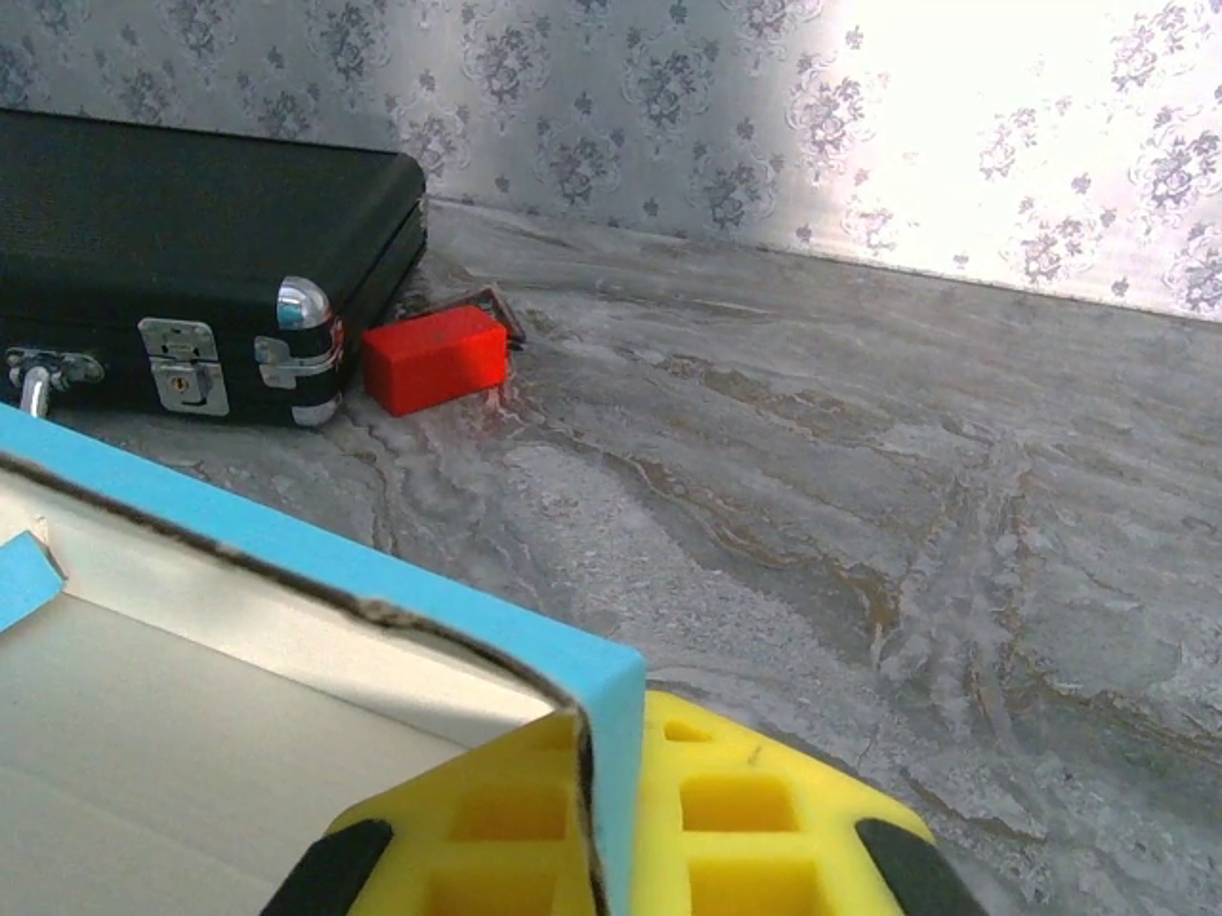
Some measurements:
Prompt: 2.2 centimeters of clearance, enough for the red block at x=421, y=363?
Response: No

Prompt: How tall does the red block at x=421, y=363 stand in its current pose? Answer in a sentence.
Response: I'd say 3.0 centimeters.

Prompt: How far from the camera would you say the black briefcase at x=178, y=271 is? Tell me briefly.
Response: Approximately 28.2 centimeters.

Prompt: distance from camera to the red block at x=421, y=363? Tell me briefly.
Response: Roughly 32.4 centimeters from the viewpoint.

